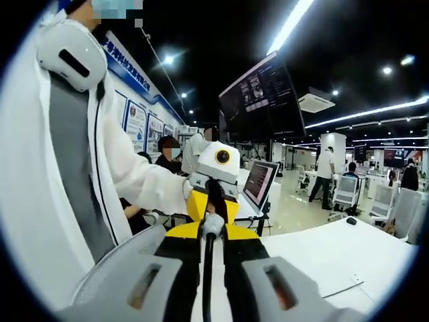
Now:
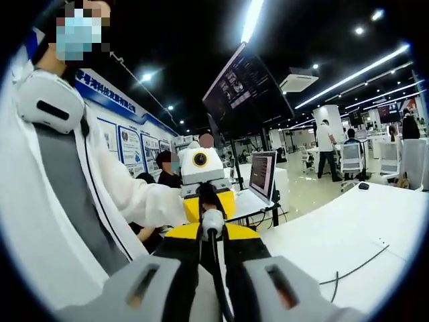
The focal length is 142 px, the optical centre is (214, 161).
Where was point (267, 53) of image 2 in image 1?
[293, 66]
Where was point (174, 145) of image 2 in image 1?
[178, 132]
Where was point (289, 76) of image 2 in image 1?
[307, 95]
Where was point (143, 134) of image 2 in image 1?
[150, 114]
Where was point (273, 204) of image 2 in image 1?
[262, 214]
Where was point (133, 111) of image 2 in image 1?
[146, 89]
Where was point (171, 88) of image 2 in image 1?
[188, 76]
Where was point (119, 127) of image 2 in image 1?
[129, 101]
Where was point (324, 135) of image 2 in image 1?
[325, 162]
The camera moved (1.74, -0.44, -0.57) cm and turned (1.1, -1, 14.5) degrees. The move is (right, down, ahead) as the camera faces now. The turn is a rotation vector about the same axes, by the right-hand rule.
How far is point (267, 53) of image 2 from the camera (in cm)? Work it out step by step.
Same point in image 1: (293, 66)
Lens distortion: too large to triangulate
Depth by eye: about 186.1 cm
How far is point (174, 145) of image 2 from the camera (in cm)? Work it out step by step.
Same point in image 1: (178, 132)
Lens distortion: small
Without the rotation = (178, 132) rotated by (-1.1, 1, -14.5) degrees = (175, 144)
Shift in x = 175 - 174 = 1 px, too small to triangulate
Depth by eye: about 440.7 cm
